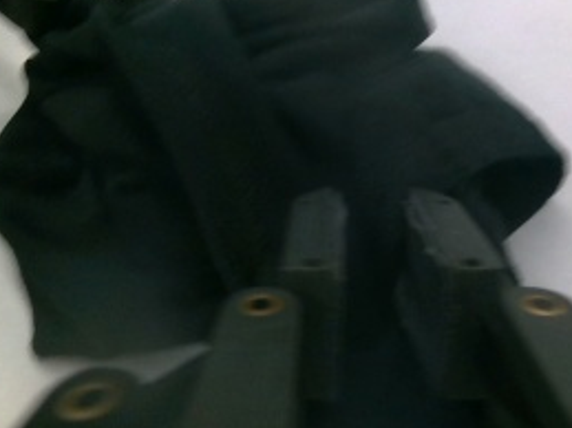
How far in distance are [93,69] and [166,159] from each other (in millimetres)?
50

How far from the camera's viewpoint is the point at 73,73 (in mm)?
173

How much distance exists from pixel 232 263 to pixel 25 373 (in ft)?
0.280

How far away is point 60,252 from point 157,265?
3.0 cm

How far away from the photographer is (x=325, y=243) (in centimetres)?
8.3

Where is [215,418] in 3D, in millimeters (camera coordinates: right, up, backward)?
(-7, -21, -51)

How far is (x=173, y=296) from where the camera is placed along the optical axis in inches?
5.50

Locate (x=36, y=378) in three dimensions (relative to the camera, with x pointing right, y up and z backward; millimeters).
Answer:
(-79, -52, -161)

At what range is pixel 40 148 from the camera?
168mm

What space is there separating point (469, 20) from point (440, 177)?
16.8cm

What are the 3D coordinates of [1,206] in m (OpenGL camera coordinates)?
(-0.088, 0.003, -0.156)

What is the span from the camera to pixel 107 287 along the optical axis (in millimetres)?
142

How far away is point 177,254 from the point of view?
0.143 metres

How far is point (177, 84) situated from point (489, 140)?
91mm

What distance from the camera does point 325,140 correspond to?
13.9 centimetres

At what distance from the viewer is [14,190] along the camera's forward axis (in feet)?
0.521

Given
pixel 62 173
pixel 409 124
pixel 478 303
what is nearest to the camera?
pixel 478 303

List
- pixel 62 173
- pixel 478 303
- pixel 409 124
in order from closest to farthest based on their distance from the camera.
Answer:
1. pixel 478 303
2. pixel 409 124
3. pixel 62 173

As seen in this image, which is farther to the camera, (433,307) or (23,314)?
(23,314)

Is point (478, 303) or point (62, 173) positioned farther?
point (62, 173)

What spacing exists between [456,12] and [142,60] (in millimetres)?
180

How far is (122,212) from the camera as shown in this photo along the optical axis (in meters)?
0.150

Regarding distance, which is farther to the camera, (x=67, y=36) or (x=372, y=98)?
(x=67, y=36)
